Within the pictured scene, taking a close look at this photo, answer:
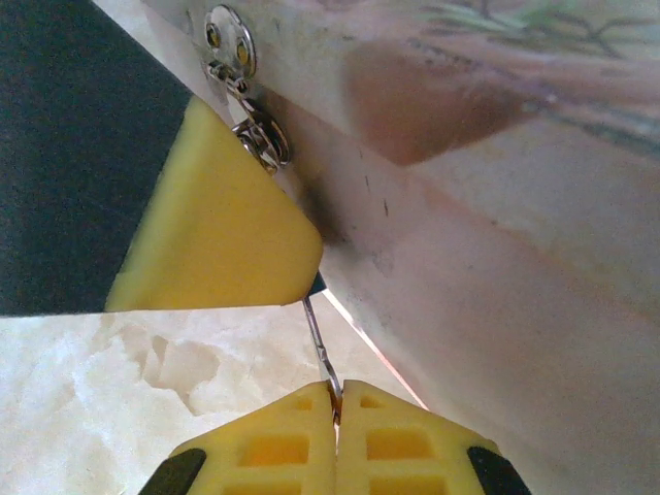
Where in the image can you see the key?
(322, 352)

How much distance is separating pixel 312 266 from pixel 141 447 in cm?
14.0

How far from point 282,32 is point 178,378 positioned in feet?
0.533

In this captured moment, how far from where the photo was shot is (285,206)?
0.077 m

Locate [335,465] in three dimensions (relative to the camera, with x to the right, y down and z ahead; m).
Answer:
(0.001, 0.032, 0.061)

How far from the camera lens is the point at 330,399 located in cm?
8.2

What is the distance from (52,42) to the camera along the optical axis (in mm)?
53

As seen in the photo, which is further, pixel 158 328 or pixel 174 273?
pixel 158 328

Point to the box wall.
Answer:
[495,268]

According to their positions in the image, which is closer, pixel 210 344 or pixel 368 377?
pixel 368 377

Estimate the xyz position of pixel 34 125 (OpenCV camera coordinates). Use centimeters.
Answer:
(-3.9, -1.7, 5.4)

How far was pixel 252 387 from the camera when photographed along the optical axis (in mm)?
176

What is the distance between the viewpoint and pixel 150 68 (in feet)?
0.198

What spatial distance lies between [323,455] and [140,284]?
0.126 feet

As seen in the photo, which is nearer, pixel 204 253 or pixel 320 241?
pixel 204 253

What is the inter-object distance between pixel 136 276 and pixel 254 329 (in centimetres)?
13.2

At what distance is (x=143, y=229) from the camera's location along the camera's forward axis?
6.1 centimetres

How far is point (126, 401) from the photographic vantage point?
183 millimetres

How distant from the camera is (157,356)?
0.192 metres
